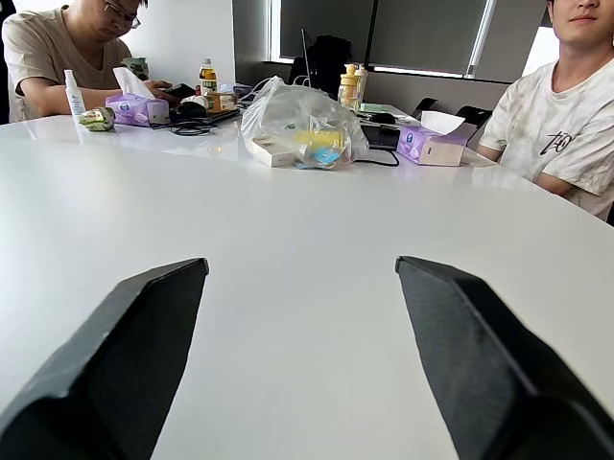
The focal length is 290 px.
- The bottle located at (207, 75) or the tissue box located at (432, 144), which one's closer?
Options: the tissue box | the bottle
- the tissue box
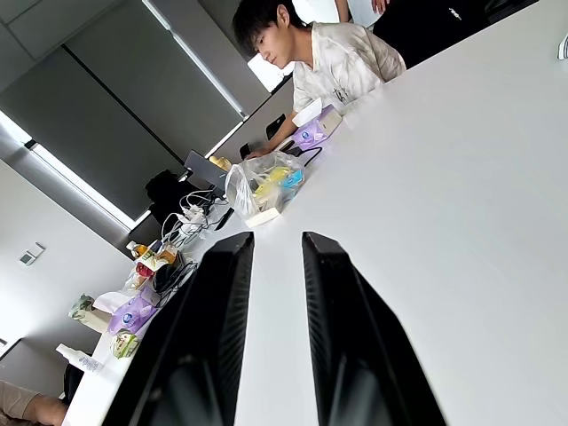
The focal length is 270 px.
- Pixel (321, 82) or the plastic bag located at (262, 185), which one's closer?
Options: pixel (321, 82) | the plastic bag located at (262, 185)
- the plastic bag located at (262, 185)
